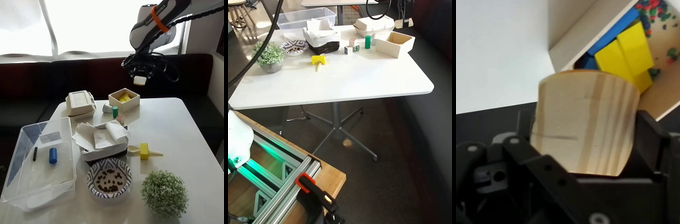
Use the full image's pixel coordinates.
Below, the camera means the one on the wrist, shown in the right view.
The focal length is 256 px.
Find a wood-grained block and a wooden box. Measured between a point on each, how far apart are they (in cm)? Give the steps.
Wood-grained block: pixel (584, 122), depth ≈ 16.1 cm
Wooden box: pixel (666, 41), depth ≈ 30.4 cm
Gap across the image ≈ 15.1 cm
Depth gap = 30.4 − 16.1 = 14.3 cm
Distance = √(gap across the image² + depth gap²) = √(15.1² + 14.3²) = 20.8 cm
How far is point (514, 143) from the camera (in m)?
0.120
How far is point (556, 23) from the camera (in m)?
0.284
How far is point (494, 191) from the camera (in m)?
0.120
